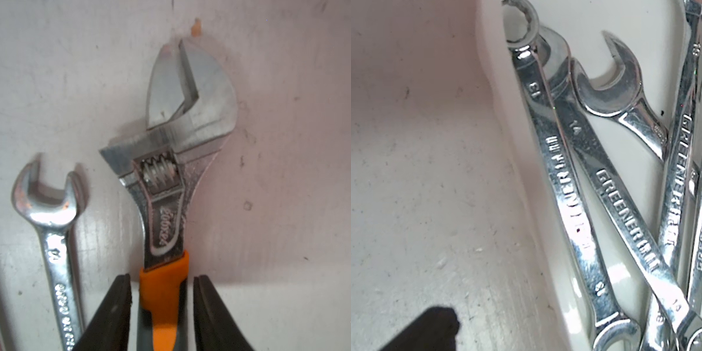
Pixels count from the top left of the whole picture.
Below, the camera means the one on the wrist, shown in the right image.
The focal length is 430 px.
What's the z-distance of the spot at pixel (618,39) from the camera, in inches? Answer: 7.9 in
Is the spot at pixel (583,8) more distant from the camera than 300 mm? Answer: no
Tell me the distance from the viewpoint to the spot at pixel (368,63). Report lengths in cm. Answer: 17.5 cm
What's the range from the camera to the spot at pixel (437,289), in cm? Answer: 19.6 cm
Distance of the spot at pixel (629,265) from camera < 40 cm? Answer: yes
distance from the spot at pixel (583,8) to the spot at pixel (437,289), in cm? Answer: 12.4 cm
